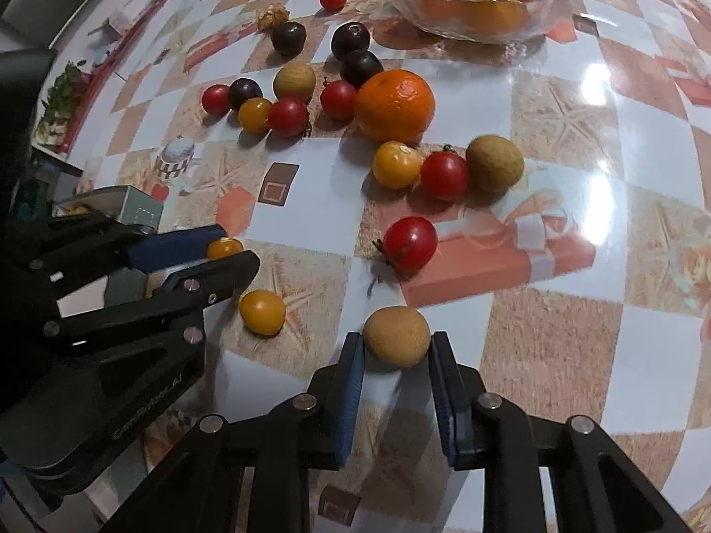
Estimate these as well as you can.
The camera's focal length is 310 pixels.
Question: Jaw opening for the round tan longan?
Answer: roughly 1 inch

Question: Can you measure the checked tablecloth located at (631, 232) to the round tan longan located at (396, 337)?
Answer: roughly 5 inches

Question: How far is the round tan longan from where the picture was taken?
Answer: roughly 4 inches

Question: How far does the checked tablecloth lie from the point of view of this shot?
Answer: roughly 5 inches

